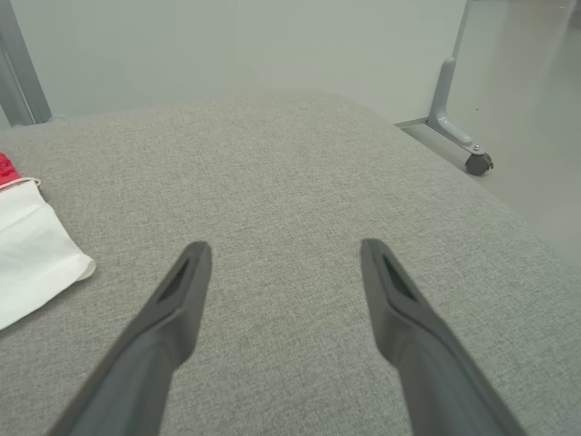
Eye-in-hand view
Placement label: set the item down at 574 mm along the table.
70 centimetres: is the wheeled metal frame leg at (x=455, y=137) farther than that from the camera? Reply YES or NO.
YES.
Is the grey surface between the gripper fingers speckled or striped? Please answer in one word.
Speckled
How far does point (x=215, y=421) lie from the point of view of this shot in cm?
Around 16.0 centimetres.
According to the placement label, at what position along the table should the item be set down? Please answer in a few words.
574 mm
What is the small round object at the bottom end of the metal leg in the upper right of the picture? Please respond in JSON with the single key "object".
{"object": "caster wheel"}
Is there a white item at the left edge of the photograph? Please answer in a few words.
Yes, there is.
